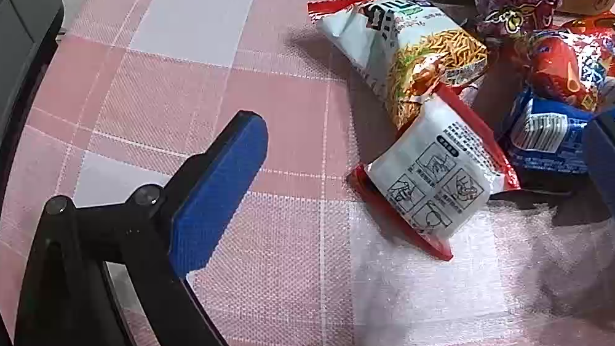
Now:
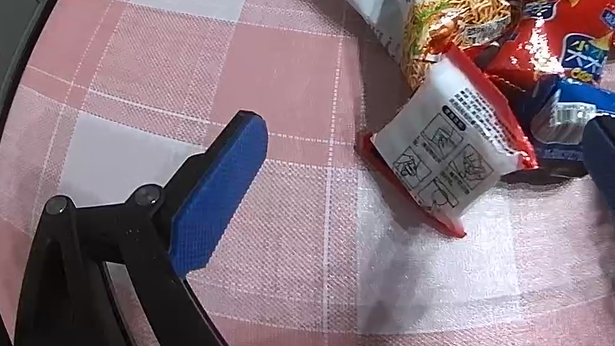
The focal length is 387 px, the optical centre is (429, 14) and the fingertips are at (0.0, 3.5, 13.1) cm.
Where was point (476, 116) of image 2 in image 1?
[467, 144]
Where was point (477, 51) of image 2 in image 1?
[458, 90]
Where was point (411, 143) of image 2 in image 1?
[406, 170]
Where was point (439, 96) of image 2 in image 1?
[433, 127]
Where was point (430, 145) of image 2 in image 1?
[425, 171]
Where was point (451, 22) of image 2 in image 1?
[432, 66]
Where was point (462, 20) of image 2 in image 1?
[443, 64]
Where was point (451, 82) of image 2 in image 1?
[443, 115]
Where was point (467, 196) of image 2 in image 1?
[459, 215]
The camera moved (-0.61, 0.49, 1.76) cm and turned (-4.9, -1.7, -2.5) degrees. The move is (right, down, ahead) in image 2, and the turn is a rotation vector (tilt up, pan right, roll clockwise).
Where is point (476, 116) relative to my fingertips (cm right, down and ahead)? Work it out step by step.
Same point in image 1: (467, 144)
Lens distortion: small
Without the rotation = (467, 144) rotated by (4.9, 1.7, 2.5) degrees = (473, 110)
Shift in y = 110 - 116 = -6 px, too small to triangulate
Depth ≈ 17.3 cm
Right of the camera ≈ 2.2 cm
Down from the camera ≈ 4.7 cm
Offset = (right, down, depth) - fingertips = (2.2, 4.7, 17.3) - (0.0, 3.5, 13.1) = (2.2, 1.2, 4.2) cm
Between the fingers? no
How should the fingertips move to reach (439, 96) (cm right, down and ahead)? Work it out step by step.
Same point in image 1: (433, 127)
Lens distortion: small
Without the rotation = (433, 127) rotated by (4.9, 1.7, 2.5) degrees = (440, 92)
Shift in y = 92 - 96 = -4 px, too small to triangulate
Depth ≈ 18.0 cm
Right of the camera = (x - centre x) * depth / focal length = (439 - 429) * 18.0 / 387 = 0.5 cm
Down from the camera = (y - centre y) * depth / focal length = (96 - 14) * 18.0 / 387 = 3.8 cm
Offset = (right, down, depth) - fingertips = (0.5, 3.8, 18.0) - (0.0, 3.5, 13.1) = (0.5, 0.3, 4.9) cm
Between the fingers? no
